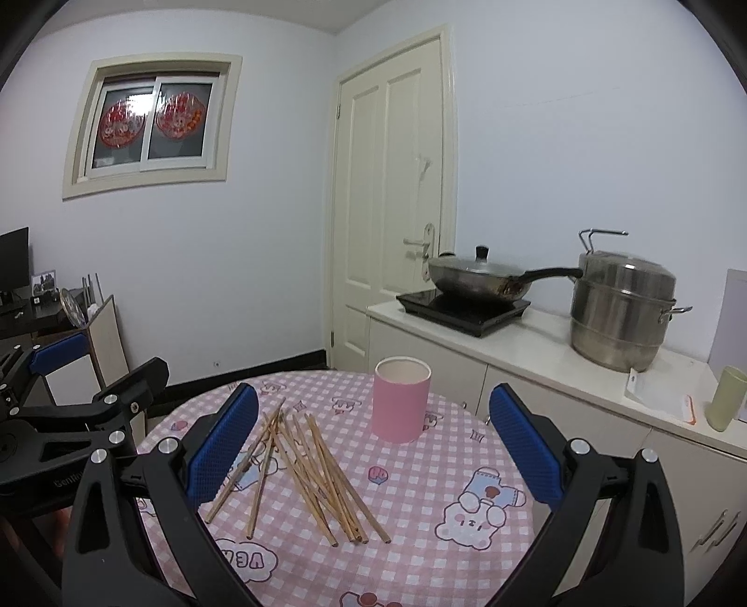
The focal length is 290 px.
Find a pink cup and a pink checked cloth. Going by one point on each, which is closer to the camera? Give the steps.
Pink cup: at (408, 371), depth ≈ 43.7 cm
Pink checked cloth: at (449, 496), depth ≈ 29.0 cm
Compare the depths: 29.0 < 43.7
Closer: pink checked cloth
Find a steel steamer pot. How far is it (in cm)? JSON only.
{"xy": [616, 335], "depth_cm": 43.7}
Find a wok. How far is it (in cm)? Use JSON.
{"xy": [475, 279], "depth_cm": 68.3}
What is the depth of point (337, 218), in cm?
174.7
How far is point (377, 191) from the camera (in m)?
1.444
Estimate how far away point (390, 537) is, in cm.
23.5
